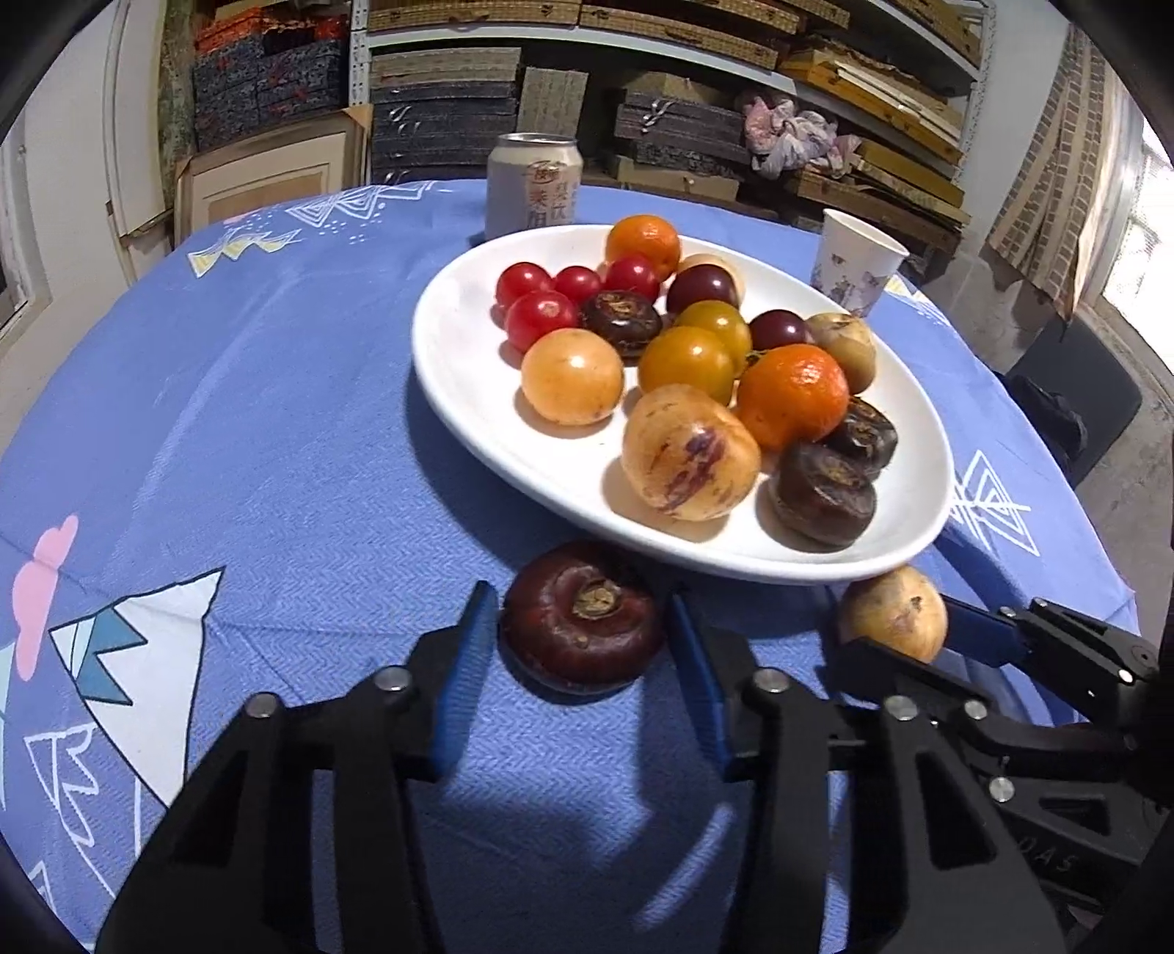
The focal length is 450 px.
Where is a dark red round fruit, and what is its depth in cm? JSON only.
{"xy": [584, 632], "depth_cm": 10.5}
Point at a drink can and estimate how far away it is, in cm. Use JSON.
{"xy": [534, 184], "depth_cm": 24.3}
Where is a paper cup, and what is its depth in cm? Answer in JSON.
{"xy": [855, 257], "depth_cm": 24.8}
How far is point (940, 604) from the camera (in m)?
0.111
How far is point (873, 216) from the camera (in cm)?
95.8
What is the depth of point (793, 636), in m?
0.132
